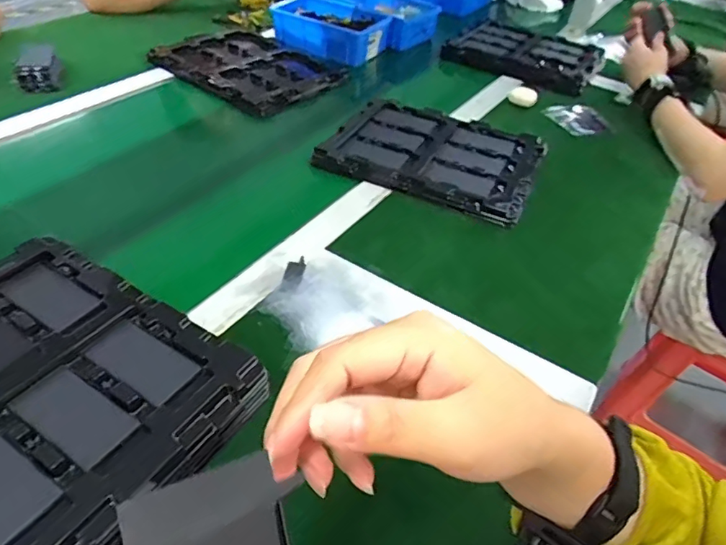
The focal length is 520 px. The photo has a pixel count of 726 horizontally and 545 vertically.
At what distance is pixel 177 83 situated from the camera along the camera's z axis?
32.36 inches

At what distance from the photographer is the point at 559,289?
0.58 metres

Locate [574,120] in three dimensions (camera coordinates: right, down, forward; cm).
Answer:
(35.9, -25.7, 89.0)

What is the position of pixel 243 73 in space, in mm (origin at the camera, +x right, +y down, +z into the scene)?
(-197, -327, 861)

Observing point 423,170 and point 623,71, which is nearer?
point 423,170

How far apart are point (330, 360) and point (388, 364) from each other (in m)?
0.02

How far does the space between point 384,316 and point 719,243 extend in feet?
2.32

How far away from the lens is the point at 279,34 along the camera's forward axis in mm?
980

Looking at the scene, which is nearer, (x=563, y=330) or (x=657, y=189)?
(x=563, y=330)

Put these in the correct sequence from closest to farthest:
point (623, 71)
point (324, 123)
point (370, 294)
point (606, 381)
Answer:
point (370, 294), point (324, 123), point (623, 71), point (606, 381)

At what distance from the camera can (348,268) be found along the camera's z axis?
545 millimetres

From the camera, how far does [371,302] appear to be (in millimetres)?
511

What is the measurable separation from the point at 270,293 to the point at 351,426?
1.141ft

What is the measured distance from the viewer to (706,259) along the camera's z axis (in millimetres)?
907

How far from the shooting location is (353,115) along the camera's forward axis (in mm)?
763

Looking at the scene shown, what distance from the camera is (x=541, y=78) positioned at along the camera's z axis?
914 mm

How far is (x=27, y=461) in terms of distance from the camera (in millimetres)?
340

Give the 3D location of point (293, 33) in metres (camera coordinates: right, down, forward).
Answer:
(-0.127, -0.438, 0.962)

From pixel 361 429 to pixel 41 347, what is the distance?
1.117 ft

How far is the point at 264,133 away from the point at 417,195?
0.803 feet

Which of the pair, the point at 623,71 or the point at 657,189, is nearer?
the point at 657,189

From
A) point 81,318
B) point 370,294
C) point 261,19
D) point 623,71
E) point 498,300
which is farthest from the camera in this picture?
point 261,19

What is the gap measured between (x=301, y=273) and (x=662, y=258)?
737mm
